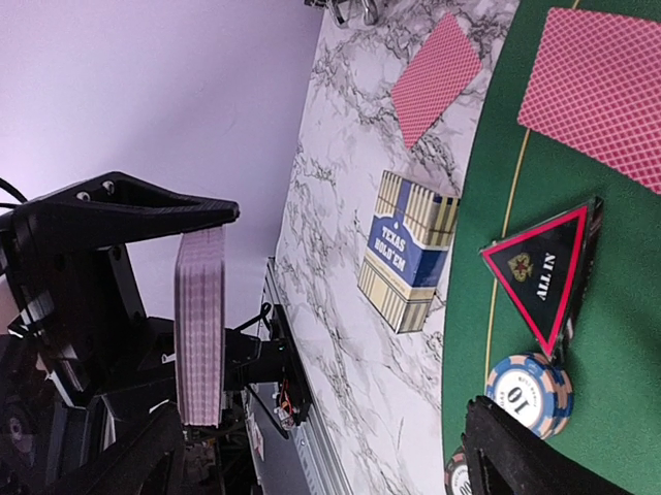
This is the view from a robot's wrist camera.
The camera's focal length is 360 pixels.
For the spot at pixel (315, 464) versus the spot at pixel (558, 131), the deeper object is the spot at pixel (315, 464).
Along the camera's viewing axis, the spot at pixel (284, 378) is 0.480 m out.
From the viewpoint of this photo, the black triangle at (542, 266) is 0.125 m away.
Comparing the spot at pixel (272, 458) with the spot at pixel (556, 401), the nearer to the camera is the spot at pixel (556, 401).
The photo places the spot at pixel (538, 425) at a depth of 0.112 m.
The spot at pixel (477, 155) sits 0.177 m from the camera.
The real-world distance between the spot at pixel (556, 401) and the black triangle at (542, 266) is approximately 0.055 m.
